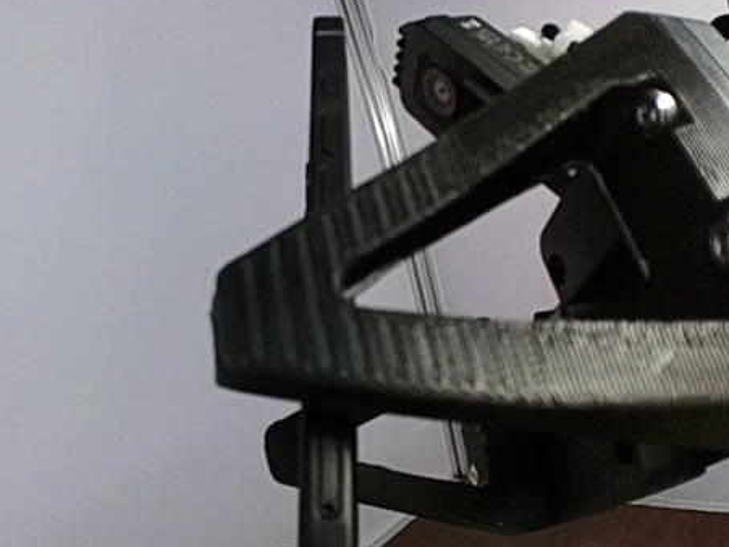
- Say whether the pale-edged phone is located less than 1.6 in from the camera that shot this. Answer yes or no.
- I don't see a pale-edged phone.
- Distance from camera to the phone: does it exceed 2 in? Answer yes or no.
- Yes
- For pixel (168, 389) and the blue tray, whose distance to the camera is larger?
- I can't spot any blue tray.
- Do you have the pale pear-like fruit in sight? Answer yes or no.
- No
